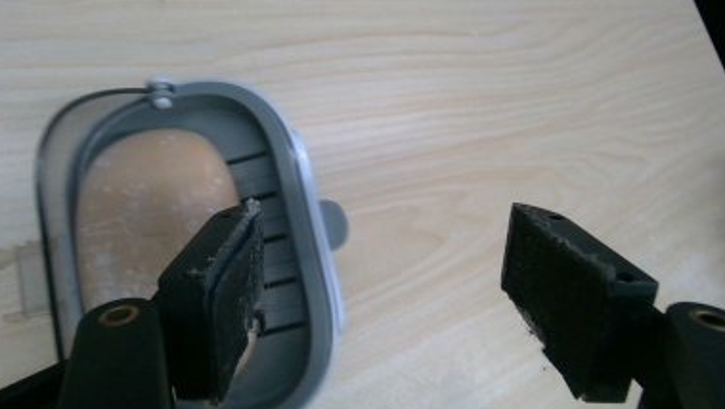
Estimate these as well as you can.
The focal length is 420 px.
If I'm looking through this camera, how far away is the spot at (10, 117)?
6.5 inches

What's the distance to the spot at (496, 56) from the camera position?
12.2 inches

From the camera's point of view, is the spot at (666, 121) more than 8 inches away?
yes

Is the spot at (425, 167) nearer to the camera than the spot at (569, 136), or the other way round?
the spot at (425, 167)

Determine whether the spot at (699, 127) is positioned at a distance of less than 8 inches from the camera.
no

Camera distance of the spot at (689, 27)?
18.5 inches

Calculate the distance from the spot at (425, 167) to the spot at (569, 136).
5.7 inches

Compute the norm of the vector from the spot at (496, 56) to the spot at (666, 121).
8.3 inches

